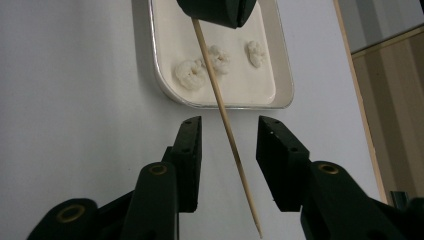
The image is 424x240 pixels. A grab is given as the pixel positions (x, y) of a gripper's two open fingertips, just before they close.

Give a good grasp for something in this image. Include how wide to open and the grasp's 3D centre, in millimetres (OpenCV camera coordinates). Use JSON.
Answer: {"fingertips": [[240, 35], [263, 77]], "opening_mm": 47, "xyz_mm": [41, -63, 217]}

